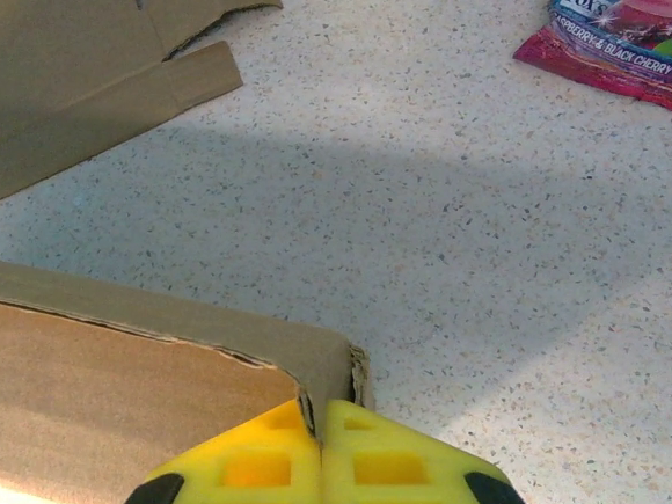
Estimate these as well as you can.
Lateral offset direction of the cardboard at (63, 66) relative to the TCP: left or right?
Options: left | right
left
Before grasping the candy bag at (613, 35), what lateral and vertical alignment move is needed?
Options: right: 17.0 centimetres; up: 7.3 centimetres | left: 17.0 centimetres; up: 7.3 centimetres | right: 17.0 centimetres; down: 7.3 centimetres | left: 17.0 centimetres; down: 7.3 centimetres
right: 17.0 centimetres; up: 7.3 centimetres
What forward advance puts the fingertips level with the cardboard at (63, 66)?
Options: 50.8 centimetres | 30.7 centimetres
30.7 centimetres
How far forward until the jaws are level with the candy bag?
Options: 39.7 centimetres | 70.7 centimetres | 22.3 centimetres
22.3 centimetres
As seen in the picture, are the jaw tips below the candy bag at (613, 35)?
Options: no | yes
yes
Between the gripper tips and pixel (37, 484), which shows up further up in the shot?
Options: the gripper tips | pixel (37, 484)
the gripper tips
